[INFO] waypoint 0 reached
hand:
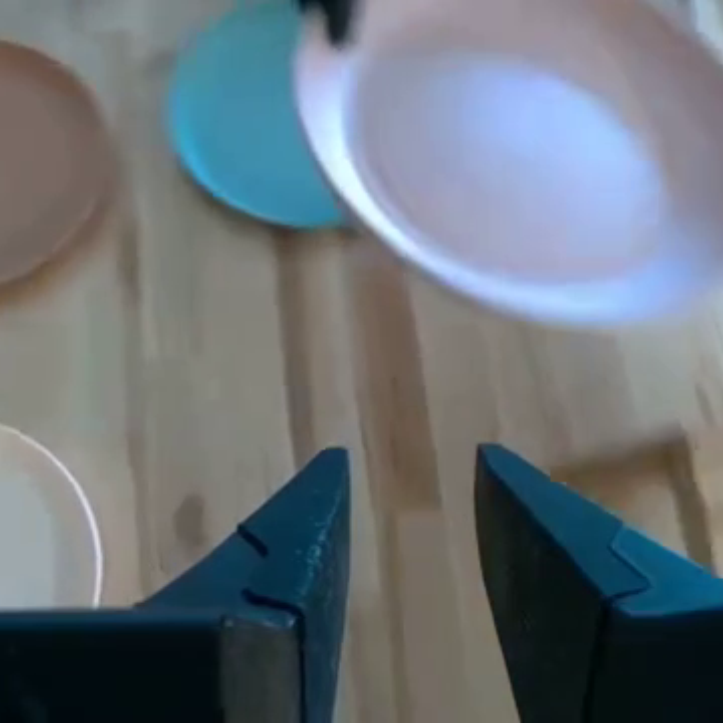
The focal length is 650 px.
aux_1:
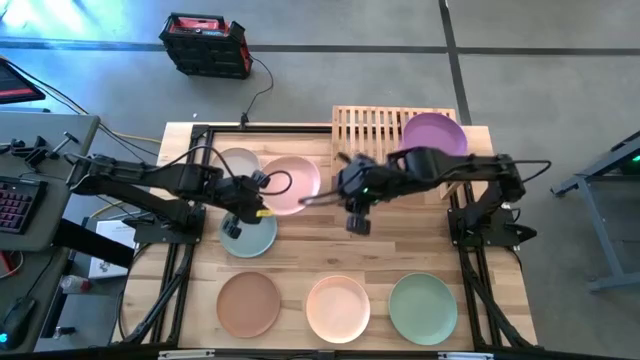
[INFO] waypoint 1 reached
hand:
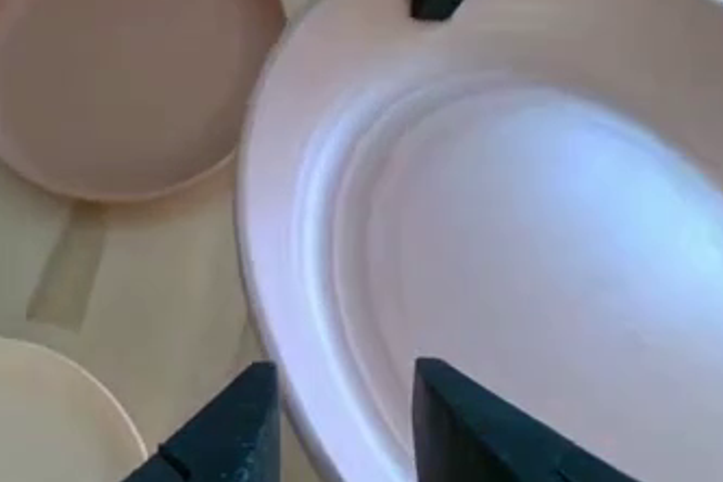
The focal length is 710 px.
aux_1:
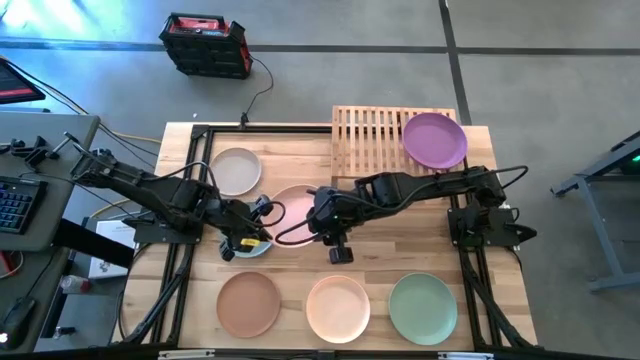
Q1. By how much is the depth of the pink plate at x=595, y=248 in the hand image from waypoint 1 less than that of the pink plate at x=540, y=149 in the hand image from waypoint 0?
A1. 9.3 cm.

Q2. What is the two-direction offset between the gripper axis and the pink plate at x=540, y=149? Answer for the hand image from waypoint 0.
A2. Right: 6.9 cm; up: 4.4 cm.

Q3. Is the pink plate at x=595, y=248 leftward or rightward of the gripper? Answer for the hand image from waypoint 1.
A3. Right.

